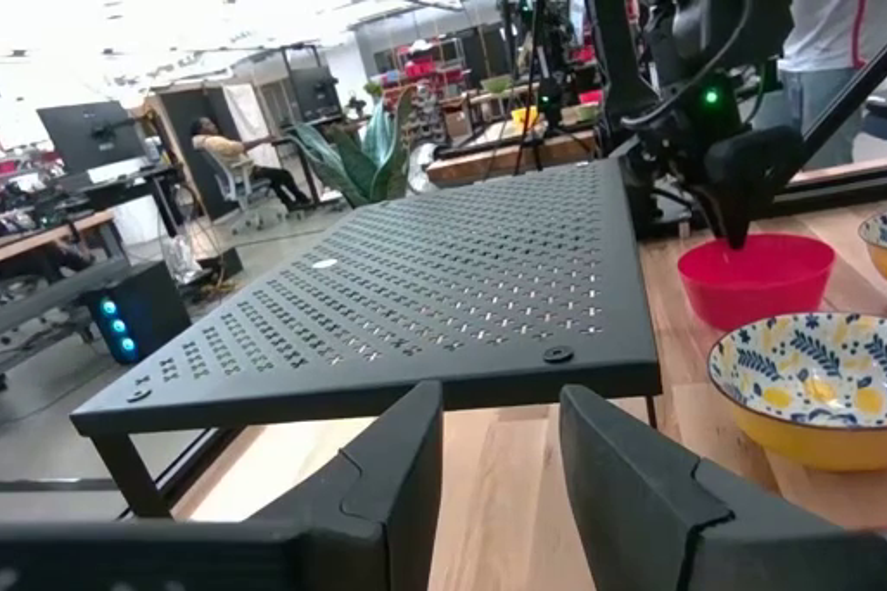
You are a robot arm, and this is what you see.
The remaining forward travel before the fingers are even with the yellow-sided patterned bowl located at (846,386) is 21 cm.
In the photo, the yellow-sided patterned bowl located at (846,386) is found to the right of the gripper.
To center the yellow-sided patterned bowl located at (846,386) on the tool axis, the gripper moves 22 cm right and 10 cm down.
